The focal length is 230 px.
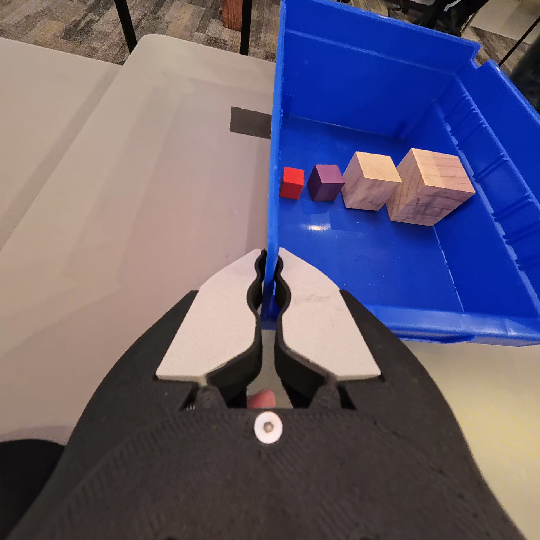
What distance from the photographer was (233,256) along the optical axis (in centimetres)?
19.8

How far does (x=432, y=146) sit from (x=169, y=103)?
0.31 m

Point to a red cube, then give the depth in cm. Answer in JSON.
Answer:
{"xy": [291, 183], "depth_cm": 21.5}

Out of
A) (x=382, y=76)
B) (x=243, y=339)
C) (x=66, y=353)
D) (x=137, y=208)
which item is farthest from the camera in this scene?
(x=382, y=76)

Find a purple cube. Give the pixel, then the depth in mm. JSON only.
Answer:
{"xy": [324, 182], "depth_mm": 216}

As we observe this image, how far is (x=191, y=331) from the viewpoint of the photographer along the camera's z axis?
0.07m

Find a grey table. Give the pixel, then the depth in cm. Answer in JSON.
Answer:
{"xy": [131, 204], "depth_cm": 20.1}

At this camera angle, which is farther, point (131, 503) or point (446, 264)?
point (446, 264)

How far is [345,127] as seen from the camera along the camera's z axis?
1.002 ft

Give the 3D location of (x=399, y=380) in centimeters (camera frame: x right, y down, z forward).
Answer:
(3.5, 3.0, 6.2)

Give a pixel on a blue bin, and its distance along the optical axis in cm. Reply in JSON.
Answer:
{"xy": [380, 263], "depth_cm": 21.5}

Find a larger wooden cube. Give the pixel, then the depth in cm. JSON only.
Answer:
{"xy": [429, 187], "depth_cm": 20.1}

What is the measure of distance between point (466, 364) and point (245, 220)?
0.23 m

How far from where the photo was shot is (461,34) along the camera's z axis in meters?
2.94

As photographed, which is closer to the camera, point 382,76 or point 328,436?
point 328,436

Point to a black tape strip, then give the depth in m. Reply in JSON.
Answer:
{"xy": [250, 122], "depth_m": 0.280}

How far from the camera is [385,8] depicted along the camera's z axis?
287.5 centimetres

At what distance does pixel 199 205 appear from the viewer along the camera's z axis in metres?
0.21

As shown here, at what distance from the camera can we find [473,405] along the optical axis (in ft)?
0.58

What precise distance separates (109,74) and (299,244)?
0.40 meters

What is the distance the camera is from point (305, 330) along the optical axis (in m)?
0.08

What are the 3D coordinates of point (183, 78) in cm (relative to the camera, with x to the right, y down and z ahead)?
(-11.2, -24.9, 29.4)

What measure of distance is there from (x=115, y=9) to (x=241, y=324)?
277.4 cm
